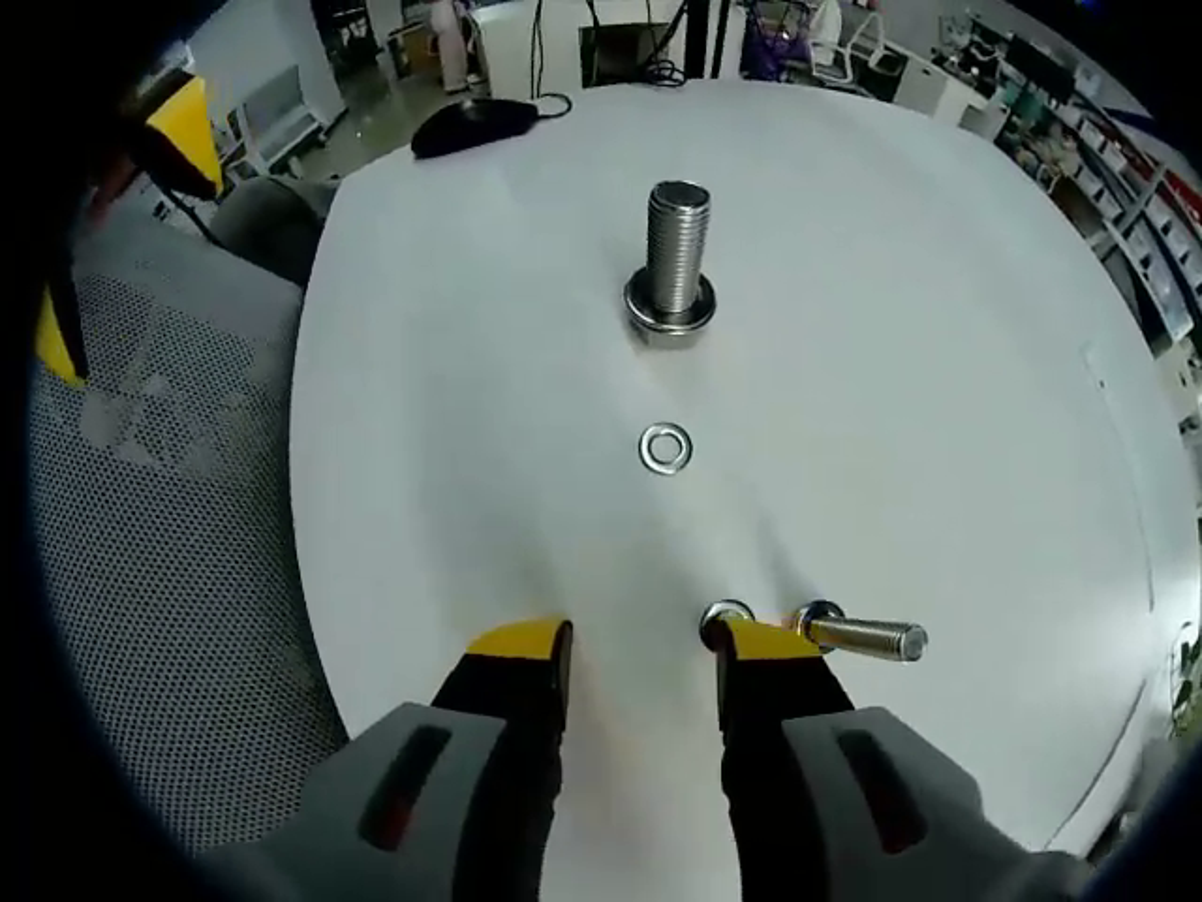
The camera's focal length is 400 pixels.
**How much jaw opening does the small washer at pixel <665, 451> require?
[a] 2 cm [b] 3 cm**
[a]

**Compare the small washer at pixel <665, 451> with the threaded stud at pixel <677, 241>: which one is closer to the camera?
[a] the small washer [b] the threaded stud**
[b]

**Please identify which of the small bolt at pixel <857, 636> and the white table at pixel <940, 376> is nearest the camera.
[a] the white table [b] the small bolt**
[b]

